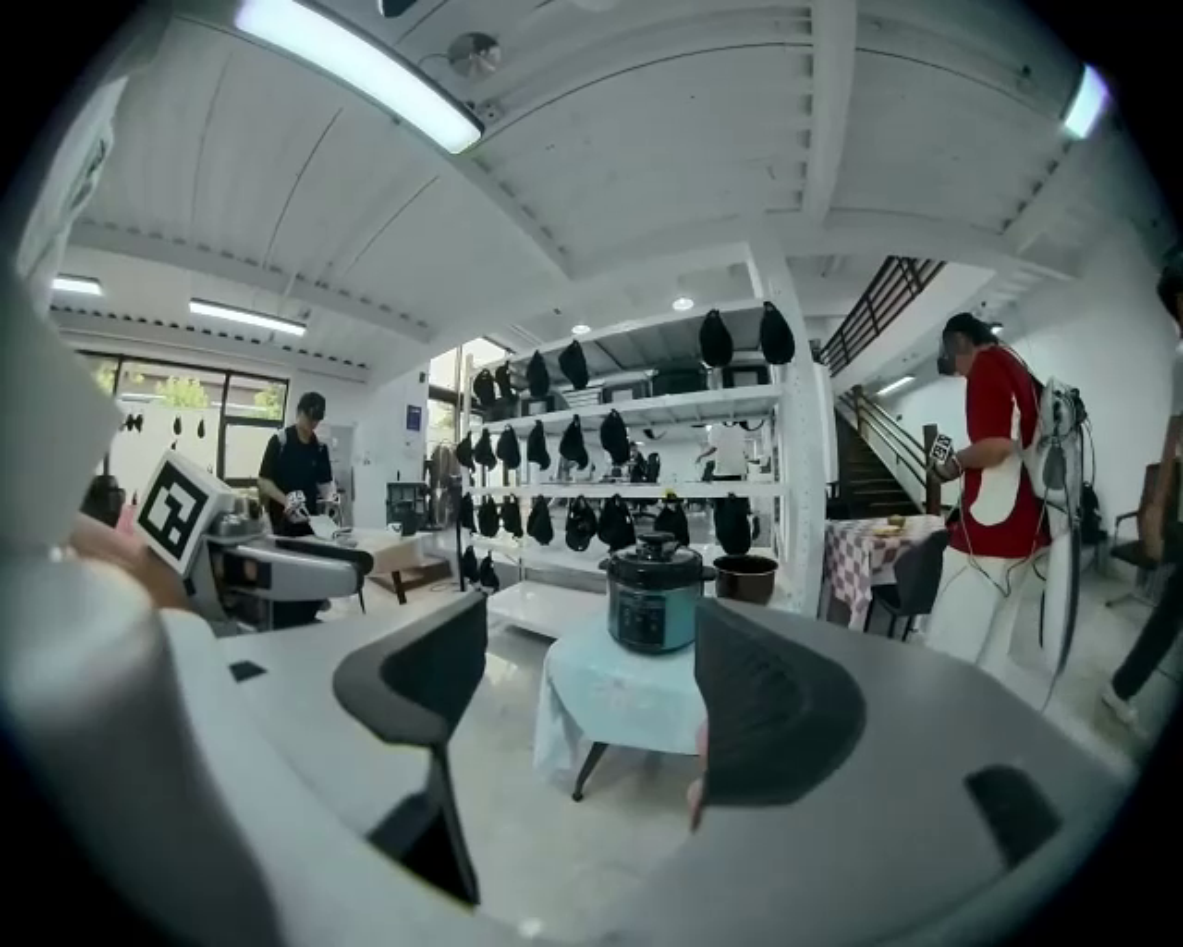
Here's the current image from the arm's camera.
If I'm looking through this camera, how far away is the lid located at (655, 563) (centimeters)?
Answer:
Maybe 62.5 centimeters.
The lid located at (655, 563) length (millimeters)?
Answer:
224 millimeters, roughly.
